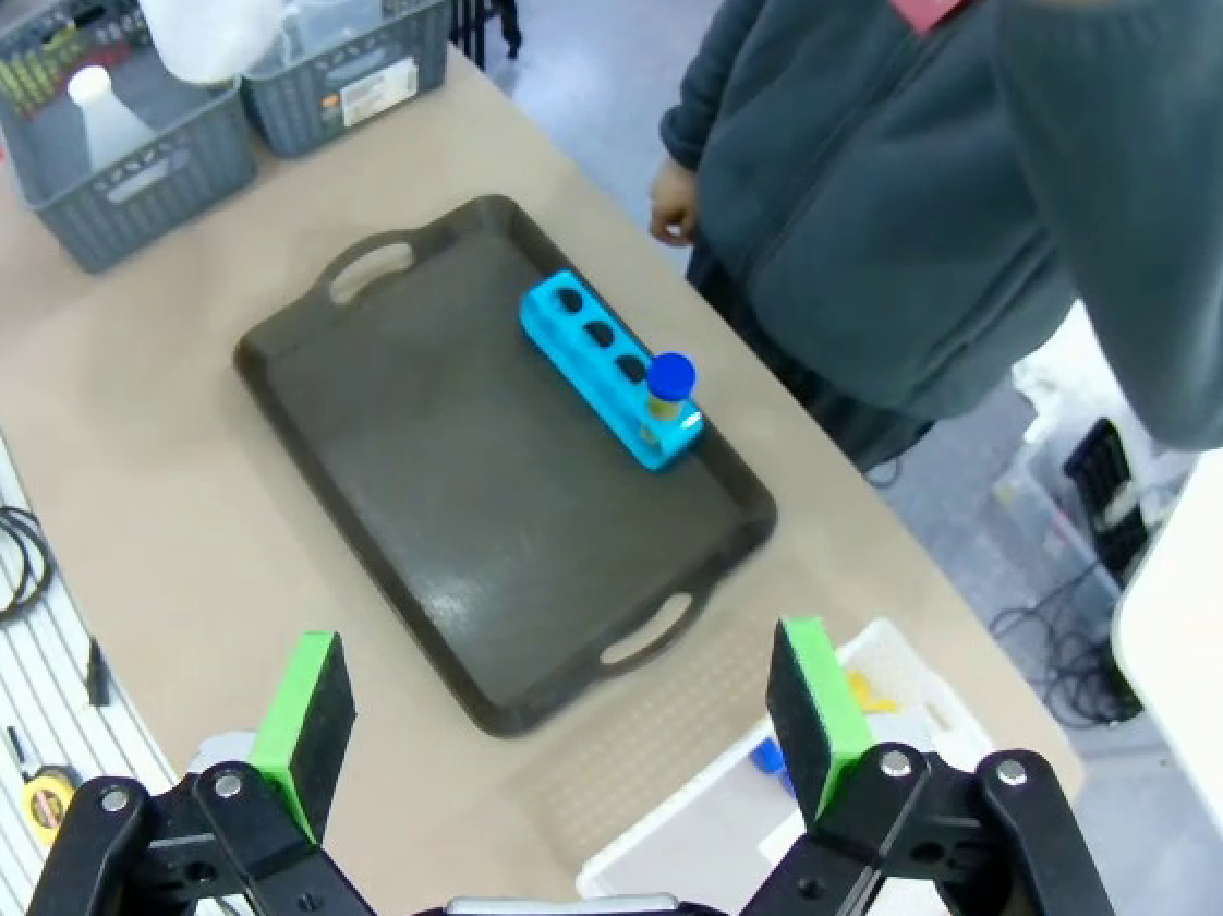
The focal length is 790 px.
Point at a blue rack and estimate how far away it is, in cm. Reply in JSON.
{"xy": [563, 317], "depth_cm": 61.6}
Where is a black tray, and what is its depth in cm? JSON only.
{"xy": [526, 546], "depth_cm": 60.3}
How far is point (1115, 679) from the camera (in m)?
1.433
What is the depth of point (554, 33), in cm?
207.4
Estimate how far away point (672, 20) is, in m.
2.140
